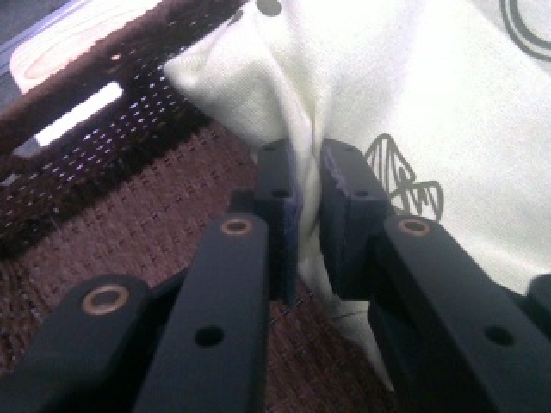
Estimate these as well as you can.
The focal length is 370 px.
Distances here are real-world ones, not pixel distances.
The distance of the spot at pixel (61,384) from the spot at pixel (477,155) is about 12.2 centimeters.
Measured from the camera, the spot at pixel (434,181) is 11.8 centimeters away.
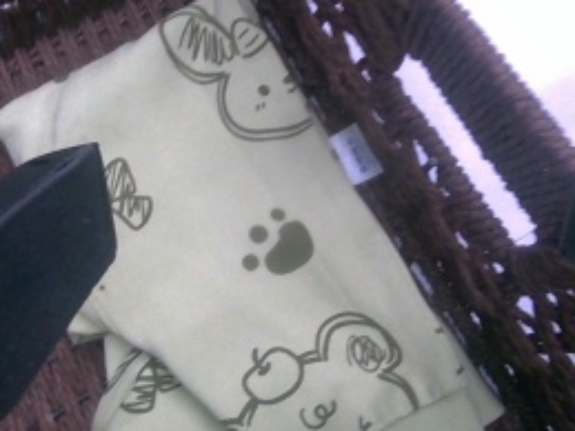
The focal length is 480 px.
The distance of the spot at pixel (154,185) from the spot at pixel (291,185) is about 5.8 centimeters.
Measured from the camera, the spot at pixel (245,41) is 21.4 centimeters away.
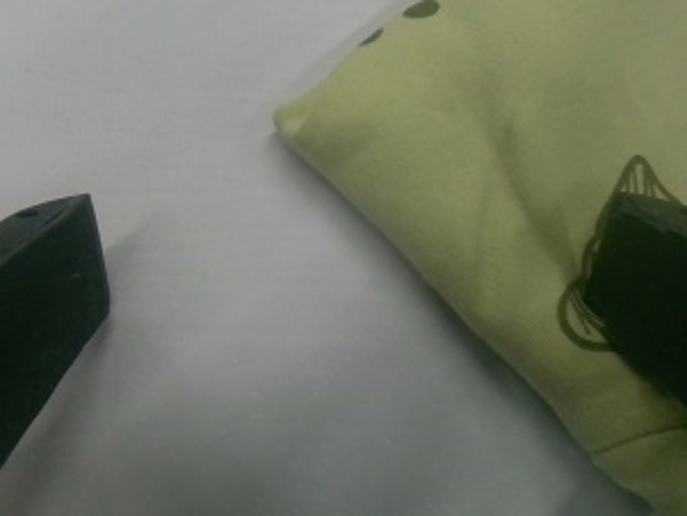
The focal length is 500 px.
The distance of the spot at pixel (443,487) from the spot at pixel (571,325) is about 3.9 centimeters.
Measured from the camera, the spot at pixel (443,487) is 9.4 centimeters away.
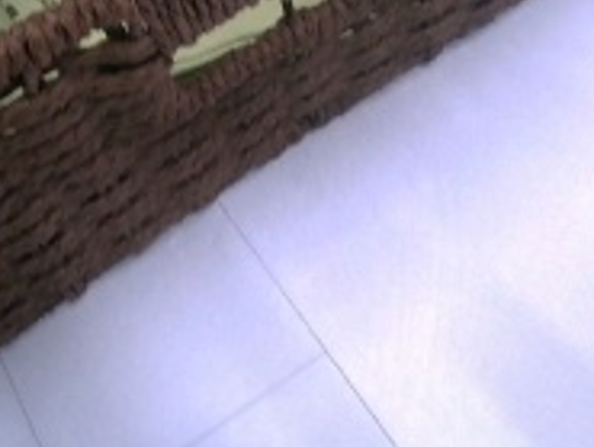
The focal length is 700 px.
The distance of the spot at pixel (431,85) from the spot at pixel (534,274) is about 7.6 centimeters.
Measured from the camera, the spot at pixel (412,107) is 25.2 centimeters away.
